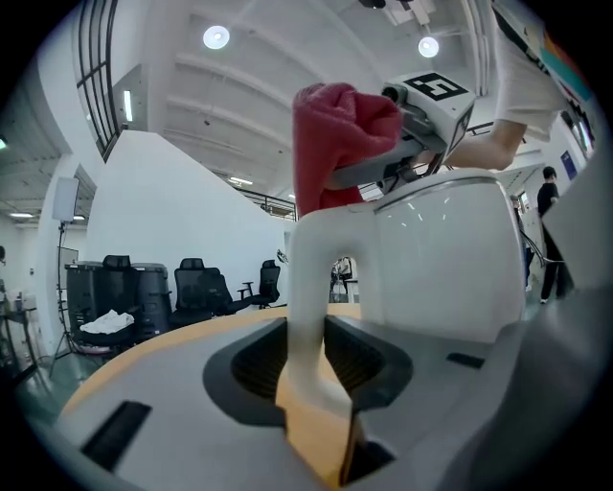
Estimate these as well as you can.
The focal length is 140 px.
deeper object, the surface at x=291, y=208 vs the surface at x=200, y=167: surface at x=291, y=208
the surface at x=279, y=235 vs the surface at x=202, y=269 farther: surface at x=279, y=235
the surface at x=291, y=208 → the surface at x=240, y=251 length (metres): 4.3
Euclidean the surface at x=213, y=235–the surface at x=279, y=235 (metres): 1.6
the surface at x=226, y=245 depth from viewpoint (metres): 2.6
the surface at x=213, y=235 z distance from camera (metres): 2.4
